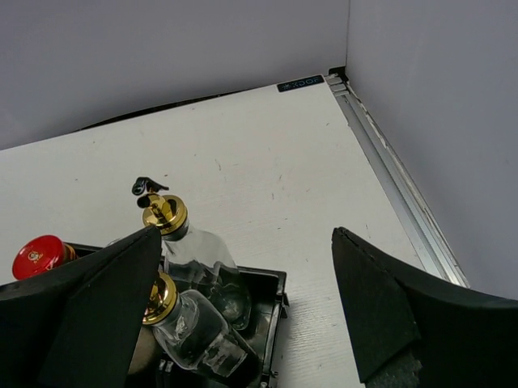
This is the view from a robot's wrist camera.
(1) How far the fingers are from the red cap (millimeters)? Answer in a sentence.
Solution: Distance from the claw tips to the red cap is estimated at 374 millimeters.
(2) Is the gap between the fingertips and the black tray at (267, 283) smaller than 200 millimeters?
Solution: nope
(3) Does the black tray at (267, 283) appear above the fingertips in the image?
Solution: Nope.
